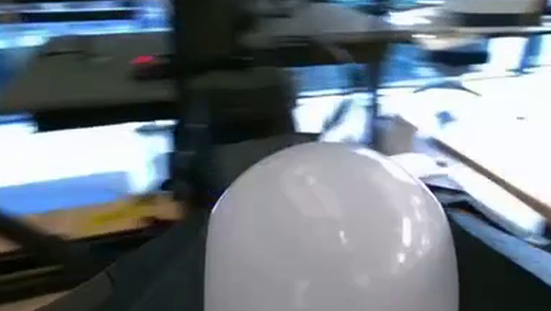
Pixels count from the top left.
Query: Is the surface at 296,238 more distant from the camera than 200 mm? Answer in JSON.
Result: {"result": false}
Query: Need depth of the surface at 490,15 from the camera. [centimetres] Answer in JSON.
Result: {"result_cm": 206.6}
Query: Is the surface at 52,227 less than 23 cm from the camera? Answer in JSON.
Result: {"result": false}
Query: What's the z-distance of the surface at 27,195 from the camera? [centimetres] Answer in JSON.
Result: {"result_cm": 63.4}
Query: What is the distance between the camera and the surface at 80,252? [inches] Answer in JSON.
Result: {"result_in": 20.0}
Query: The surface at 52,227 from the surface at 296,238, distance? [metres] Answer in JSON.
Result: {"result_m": 0.551}
